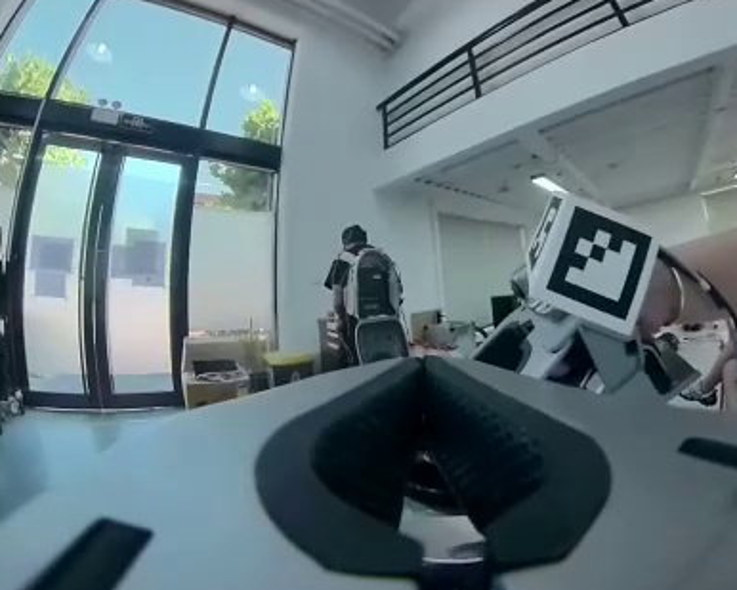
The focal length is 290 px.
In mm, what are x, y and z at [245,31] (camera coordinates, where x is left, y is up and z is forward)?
(2248, 4051, 3356)

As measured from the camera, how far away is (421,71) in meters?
3.691

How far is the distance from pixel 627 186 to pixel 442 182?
438.9 centimetres

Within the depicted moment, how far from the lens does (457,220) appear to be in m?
5.829

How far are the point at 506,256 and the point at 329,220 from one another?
4.925 m

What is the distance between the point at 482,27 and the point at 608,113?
7.063 feet

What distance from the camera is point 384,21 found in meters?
3.879

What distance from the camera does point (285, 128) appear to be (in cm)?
376.1

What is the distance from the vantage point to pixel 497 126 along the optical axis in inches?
103.75

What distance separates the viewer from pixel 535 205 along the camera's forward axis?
6289 mm

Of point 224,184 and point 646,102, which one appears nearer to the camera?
point 646,102

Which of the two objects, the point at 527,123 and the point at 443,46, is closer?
the point at 527,123

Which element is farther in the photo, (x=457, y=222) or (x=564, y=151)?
(x=457, y=222)

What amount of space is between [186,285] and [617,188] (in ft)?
26.710

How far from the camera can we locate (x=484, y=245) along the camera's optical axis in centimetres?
630.8

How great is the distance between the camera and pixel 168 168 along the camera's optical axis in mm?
3126

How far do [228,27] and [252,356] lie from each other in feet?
15.918

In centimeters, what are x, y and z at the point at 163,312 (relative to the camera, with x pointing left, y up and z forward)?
(242.5, -30.4, 324.3)

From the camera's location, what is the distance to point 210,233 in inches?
137.22

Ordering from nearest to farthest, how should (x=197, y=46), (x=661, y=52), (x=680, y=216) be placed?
(x=661, y=52) < (x=197, y=46) < (x=680, y=216)

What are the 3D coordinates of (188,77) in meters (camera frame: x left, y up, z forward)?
(2.697, 2.805, 3.056)

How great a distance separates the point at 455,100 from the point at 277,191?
2837 millimetres

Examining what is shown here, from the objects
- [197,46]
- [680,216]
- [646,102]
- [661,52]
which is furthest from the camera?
[680,216]
